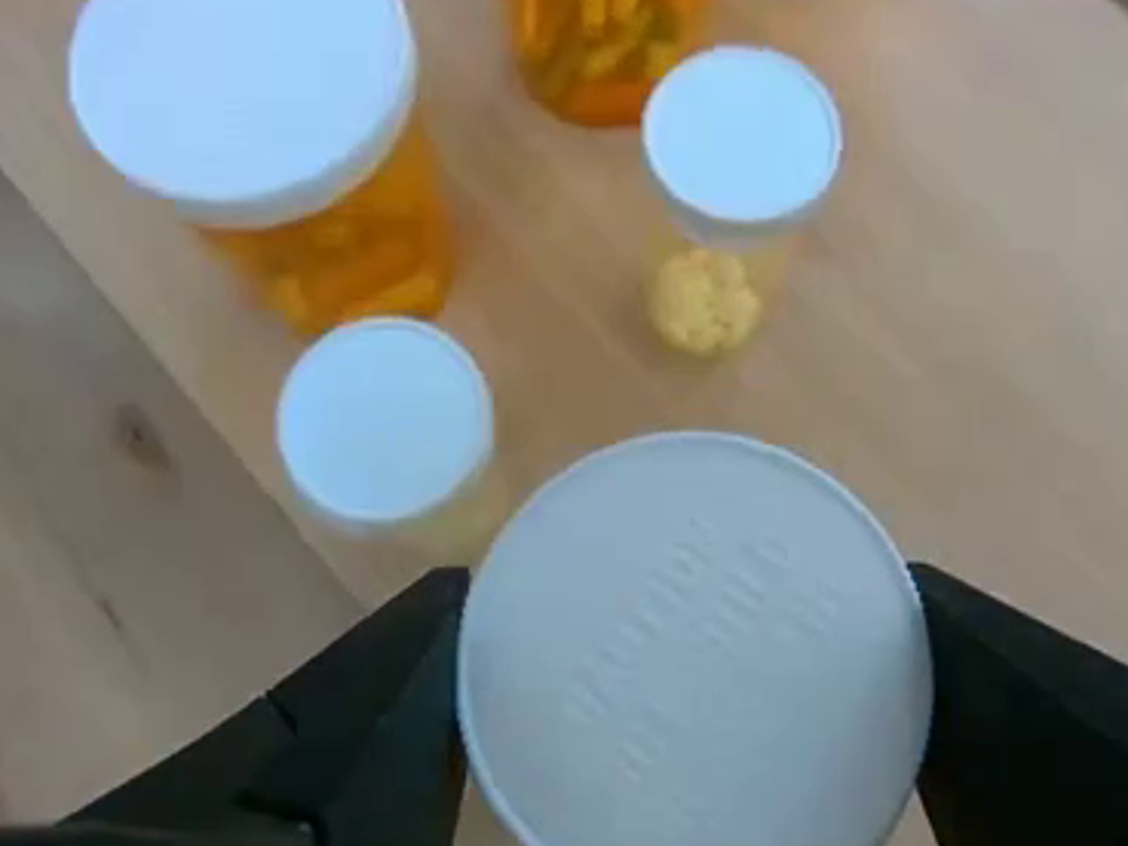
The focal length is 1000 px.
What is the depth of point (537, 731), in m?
0.090
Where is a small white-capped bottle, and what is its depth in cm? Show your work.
Position in the image: (378, 424)
Edges: (277, 424), (495, 424)
Size in the image = 495 - 277 = 218 px
Physical size ≈ 2.6 cm
Depth = focal length · physical size / size in the image = 1000 · 2.6 / 218 = 11.9 cm
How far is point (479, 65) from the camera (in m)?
0.204
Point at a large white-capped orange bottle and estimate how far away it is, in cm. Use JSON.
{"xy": [265, 105], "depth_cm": 12.6}
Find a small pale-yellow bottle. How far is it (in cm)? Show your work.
Position in the image: (734, 157)
Edges: (666, 200), (823, 200)
Size in the image = 823 - 666 = 157 px
Physical size ≈ 2.0 cm
Depth = focal length · physical size / size in the image = 1000 · 2.0 / 157 = 12.7 cm
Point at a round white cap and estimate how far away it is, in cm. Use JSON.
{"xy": [694, 669], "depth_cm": 9.1}
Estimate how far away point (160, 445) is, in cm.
23.0
